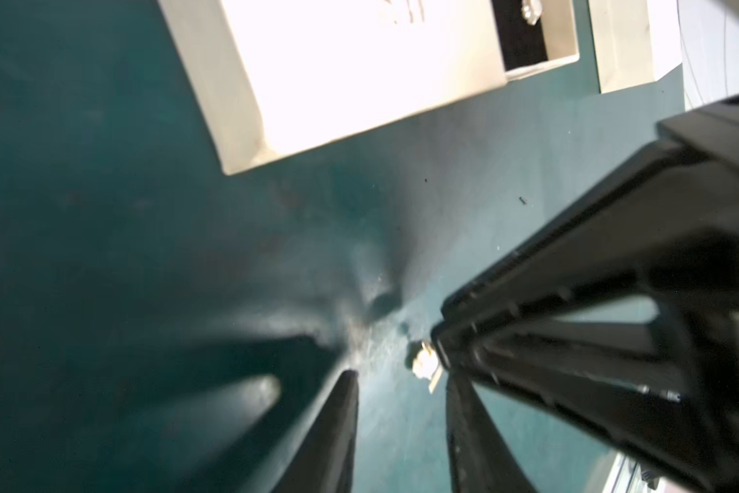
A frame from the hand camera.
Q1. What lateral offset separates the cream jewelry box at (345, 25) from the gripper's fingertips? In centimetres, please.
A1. left 1.1 centimeters

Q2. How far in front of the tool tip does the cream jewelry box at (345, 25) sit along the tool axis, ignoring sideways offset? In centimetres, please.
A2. 1.0 centimeters

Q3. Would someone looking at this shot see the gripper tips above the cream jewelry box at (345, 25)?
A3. no

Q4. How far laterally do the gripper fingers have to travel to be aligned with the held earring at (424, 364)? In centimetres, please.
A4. right 0.7 centimeters

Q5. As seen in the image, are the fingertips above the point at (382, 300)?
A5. no

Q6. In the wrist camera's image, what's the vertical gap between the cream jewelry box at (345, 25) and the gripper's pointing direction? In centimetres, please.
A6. up 8.9 centimeters

